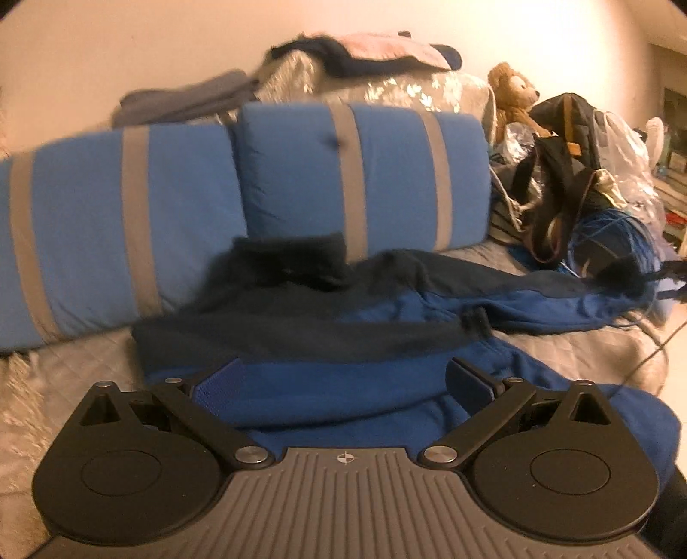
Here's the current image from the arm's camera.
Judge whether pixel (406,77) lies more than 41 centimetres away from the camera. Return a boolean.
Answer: true
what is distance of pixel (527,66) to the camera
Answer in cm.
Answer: Roughly 94 centimetres from the viewpoint.
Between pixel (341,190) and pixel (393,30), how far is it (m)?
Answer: I get 0.64 metres.
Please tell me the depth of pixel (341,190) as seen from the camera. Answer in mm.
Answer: Roughly 555 millimetres from the viewpoint.
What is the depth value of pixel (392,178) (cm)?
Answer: Pixel (392,178) sits about 59 centimetres away.
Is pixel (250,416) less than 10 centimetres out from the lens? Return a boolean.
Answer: false
